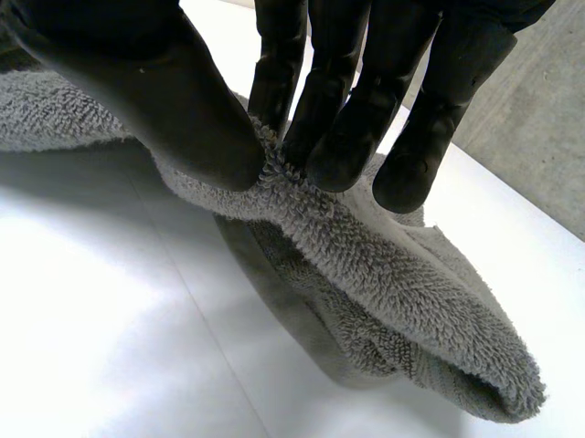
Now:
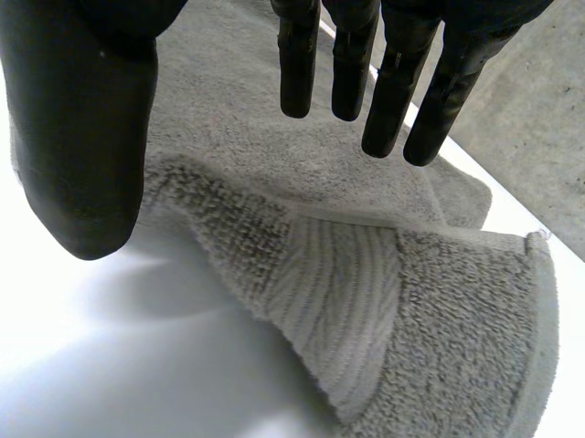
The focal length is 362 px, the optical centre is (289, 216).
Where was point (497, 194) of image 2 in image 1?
[529, 216]
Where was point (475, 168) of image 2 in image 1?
[501, 188]
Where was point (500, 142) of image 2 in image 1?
[525, 158]
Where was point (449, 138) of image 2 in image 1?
[467, 156]
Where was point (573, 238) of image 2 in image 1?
out of view
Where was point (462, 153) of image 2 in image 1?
[485, 173]
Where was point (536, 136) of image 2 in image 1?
[564, 149]
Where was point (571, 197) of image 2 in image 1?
out of view
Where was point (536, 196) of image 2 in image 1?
[572, 213]
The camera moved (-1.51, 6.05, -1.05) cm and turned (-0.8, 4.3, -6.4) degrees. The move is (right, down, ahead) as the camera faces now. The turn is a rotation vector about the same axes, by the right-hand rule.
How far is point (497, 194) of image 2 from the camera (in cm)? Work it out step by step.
In image 1: (529, 216)
Lens distortion: small
Corrected for the turn = (529, 216) rotated by (0.8, -4.3, 6.4) degrees = (491, 235)
Disparity in y = 235 - 194 = 41 px
Pixels from centre = 235 - 216 = 19 px
Depth = (focal length * move down - pixels from centre * move ahead) / disparity = (362 * 6.05 - 19 * (-1.05)) / 41 = (2190.1 - (-19.95)) / 41 = 2210.05 / 41 = 53.9 cm
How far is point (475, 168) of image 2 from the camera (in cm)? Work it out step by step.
In image 1: (501, 188)
Lens distortion: small
Corrected for the turn = (501, 188) rotated by (0.8, -4.3, 6.4) degrees = (468, 206)
Disparity in y = 206 - 168 = 38 px
Pixels from centre = 206 - 216 = -10 px
Depth = (focal length * move down - pixels from centre * move ahead) / disparity = (362 * 6.05 - (-10) * (-1.05)) / 38 = (2190.1 - 10.5) / 38 = 2179.6 / 38 = 57.4 cm
